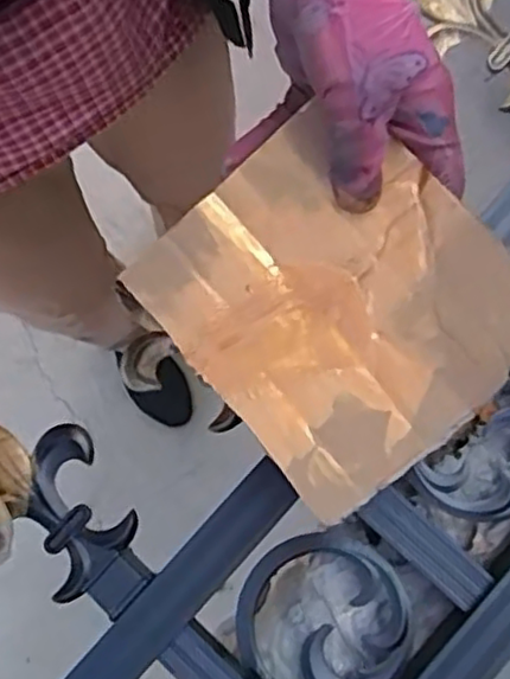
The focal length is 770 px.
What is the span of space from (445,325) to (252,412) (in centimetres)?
9.8

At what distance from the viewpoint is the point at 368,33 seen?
0.297m

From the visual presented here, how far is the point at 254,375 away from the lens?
36.5 centimetres

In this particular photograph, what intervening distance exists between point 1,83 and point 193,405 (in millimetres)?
827

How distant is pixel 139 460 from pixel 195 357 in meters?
0.860

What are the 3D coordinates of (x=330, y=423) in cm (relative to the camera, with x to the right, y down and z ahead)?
(3.5, 3.9, 35.7)

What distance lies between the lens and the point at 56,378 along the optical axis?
1220mm

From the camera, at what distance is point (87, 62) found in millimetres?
398

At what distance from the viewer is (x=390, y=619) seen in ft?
1.476

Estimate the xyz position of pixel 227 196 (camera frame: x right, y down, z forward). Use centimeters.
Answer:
(-1.3, -6.6, 35.6)

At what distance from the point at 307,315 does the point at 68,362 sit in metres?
0.925

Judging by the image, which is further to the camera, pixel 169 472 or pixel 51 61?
pixel 169 472

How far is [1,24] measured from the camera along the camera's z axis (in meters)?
0.365

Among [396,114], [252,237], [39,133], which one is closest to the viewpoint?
[396,114]

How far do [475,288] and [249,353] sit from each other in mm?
107

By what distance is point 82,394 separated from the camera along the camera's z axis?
121.8cm

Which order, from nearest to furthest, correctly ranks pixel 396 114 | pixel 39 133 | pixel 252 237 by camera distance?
pixel 396 114 < pixel 252 237 < pixel 39 133

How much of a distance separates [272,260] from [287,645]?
0.237 m

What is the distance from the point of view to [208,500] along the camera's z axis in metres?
1.166

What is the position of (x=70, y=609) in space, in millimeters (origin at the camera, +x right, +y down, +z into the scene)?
(-269, 395, 1137)

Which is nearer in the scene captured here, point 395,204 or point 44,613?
point 395,204

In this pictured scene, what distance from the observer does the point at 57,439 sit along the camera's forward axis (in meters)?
0.464
